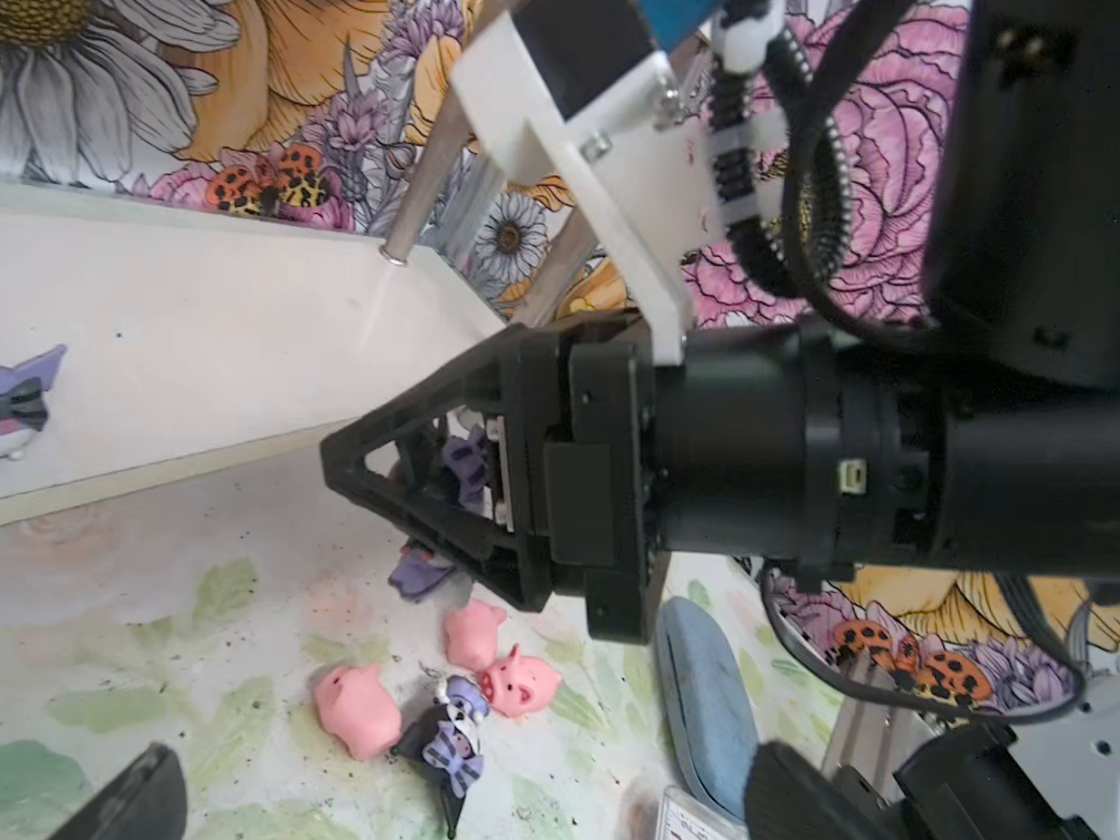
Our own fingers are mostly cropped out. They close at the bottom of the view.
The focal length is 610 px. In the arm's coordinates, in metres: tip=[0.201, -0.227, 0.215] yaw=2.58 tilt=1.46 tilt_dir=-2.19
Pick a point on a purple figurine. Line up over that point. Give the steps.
Purple figurine: pixel (463, 466)
Where the gripper would land: below the picture
Error right in the picture ≈ 0.009 m
Error up in the picture ≈ 0.102 m
Picture right, in the arm's axes = (cos(yaw), sin(yaw)) = (cos(2.58), sin(2.58)) = (-0.846, 0.533)
Picture up, in the arm's axes = (-sin(yaw), cos(yaw)) = (-0.533, -0.846)
Move = error right · picture right + error up · picture up = 0.009 · (-0.846, 0.533) + 0.102 · (-0.533, -0.846) = (-0.062, -0.081) m
Goal = tip + move = (0.201, -0.227) + (-0.062, -0.081) = (0.139, -0.308) m
Length of the move = √((-0.062)² + (-0.081)²) = 0.102 m
Lined up before moving (within 0.02 m)? 0.102 ≥ 0.02, so no
